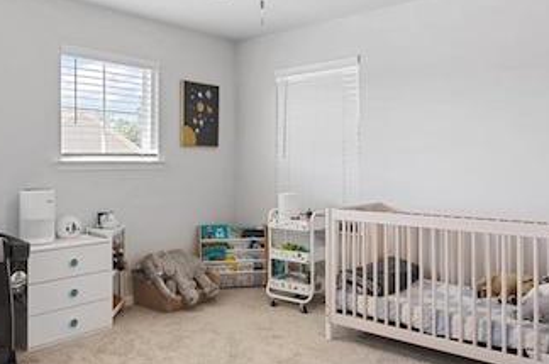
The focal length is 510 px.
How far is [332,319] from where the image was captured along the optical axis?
10.9 ft

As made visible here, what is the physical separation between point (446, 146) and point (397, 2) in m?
1.12

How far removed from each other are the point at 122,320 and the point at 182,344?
67cm

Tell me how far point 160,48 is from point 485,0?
8.25ft

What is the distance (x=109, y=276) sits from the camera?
11.2 feet

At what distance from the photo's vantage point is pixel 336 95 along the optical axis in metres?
4.25

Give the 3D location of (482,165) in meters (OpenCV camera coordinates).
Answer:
(1.39, -0.12, 3.51)

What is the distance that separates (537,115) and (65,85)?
3.23 meters

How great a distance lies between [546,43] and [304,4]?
163cm

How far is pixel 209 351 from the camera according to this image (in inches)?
121

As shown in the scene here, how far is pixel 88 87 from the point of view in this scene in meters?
3.81

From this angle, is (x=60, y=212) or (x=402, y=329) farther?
(x=60, y=212)

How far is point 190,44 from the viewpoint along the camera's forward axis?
14.8 ft

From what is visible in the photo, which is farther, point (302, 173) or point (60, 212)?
point (302, 173)

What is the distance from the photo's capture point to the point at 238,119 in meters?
4.96

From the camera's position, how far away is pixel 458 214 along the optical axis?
356 centimetres

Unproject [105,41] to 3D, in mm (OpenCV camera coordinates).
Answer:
(-1317, -1096, 3839)

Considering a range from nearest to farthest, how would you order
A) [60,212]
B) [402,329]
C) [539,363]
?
[539,363]
[402,329]
[60,212]

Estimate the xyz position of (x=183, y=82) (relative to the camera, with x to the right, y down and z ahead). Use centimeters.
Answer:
(-82, -89, 445)

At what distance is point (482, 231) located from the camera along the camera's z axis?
280 centimetres

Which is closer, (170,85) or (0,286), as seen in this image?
(0,286)

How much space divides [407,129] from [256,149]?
1.51m

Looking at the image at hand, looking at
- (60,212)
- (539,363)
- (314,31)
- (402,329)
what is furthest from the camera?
(314,31)
